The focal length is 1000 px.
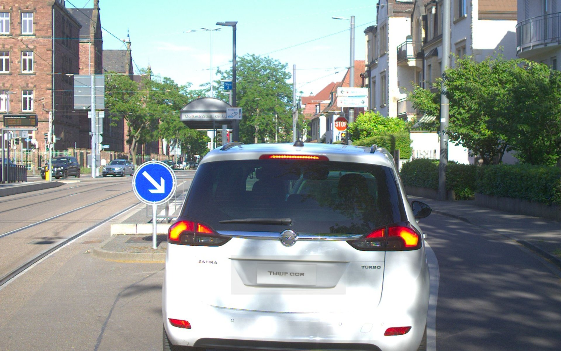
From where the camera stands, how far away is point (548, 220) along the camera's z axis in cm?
2416

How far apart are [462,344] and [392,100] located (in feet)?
201

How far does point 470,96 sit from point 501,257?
62.5 ft

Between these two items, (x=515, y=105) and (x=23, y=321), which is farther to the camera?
(x=515, y=105)

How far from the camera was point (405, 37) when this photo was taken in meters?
66.8

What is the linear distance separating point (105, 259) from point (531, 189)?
14.5 meters

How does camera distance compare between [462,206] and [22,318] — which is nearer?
[22,318]

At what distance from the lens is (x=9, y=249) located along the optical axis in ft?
54.7

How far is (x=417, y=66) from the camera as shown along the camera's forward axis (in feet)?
219

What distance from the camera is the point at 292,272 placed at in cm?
627

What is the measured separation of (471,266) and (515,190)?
13.4 m

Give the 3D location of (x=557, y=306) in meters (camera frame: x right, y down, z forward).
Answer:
(3.05, 1.46, 10.94)

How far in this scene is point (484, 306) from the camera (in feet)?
35.6

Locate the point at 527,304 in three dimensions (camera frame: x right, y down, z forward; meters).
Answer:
(2.76, 1.46, 11.09)

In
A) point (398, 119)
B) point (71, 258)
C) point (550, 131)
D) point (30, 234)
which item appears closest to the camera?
point (71, 258)

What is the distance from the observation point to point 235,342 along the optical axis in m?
6.19

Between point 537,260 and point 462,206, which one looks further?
point 462,206

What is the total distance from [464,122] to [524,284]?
73.7 feet

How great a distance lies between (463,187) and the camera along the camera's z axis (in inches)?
1344

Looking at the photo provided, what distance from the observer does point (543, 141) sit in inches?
1131

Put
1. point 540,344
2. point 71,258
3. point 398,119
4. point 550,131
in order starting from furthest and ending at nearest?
point 398,119, point 550,131, point 71,258, point 540,344

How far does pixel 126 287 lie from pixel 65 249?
503cm

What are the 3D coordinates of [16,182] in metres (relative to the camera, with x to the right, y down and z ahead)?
(-11.76, 0.48, 44.98)
